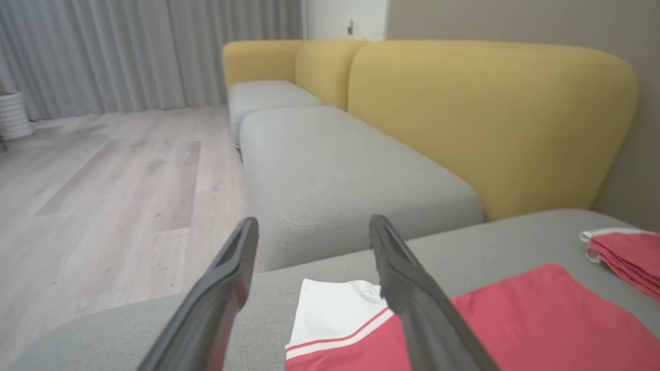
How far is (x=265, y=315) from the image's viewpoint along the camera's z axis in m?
0.361

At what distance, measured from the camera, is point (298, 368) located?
0.953ft

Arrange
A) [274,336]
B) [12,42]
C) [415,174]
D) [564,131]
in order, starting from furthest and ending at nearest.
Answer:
1. [12,42]
2. [415,174]
3. [564,131]
4. [274,336]

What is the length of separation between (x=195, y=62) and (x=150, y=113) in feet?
2.515

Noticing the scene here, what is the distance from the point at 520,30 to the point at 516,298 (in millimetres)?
1004

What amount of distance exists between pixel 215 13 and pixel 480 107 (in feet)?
10.716

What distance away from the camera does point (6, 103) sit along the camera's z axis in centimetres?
210.2

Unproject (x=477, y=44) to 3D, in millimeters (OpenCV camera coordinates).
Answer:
(454, -435, 922)

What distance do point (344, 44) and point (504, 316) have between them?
5.623ft

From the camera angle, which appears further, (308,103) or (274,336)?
(308,103)

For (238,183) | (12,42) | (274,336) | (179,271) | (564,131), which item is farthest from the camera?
(12,42)

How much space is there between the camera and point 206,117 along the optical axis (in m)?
2.909

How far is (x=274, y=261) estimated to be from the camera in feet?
2.143

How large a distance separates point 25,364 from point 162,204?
3.645 feet

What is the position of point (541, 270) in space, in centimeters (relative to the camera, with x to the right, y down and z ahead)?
(31.0, 12.4, 42.4)

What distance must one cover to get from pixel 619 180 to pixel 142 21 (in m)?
3.835

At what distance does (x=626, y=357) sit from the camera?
0.305 meters

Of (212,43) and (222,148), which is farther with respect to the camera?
(212,43)

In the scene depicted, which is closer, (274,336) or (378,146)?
(274,336)

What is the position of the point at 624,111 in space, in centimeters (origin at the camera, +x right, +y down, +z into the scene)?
(69.1, -17.4, 68.6)

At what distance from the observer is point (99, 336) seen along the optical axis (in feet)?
1.097

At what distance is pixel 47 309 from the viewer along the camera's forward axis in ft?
2.495

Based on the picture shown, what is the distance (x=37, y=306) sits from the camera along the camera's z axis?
770mm
